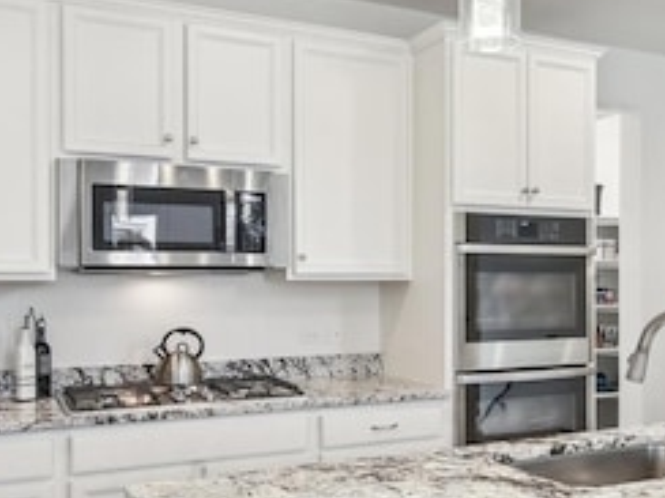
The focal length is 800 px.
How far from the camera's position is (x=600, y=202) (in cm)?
484

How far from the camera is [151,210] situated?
9.99ft

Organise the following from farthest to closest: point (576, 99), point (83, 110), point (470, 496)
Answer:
point (576, 99) → point (83, 110) → point (470, 496)

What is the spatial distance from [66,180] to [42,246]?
251 millimetres

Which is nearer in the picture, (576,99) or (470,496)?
(470,496)

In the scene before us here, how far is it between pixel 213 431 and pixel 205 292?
0.82 m

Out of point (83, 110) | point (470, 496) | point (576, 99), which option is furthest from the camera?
point (576, 99)

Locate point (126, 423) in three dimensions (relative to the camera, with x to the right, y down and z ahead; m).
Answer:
(-0.68, 0.59, 2.66)

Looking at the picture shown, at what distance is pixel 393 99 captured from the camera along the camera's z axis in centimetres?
353

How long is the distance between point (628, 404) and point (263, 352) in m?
2.22

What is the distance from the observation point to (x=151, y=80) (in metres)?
3.08

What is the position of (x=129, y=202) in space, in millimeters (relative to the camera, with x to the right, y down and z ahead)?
(-747, -165, 3003)

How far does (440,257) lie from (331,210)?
1.63ft

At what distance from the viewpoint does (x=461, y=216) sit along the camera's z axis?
3339mm

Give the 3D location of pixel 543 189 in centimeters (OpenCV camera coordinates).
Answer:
(94, -26, 351)

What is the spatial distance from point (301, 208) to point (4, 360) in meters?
1.31

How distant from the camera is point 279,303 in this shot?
11.9ft

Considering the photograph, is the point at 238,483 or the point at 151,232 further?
the point at 151,232

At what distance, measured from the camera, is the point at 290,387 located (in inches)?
127

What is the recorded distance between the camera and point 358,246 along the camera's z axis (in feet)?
11.3

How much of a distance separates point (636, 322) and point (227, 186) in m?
2.60

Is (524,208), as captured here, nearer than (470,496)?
No

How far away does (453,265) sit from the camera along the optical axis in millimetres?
3308
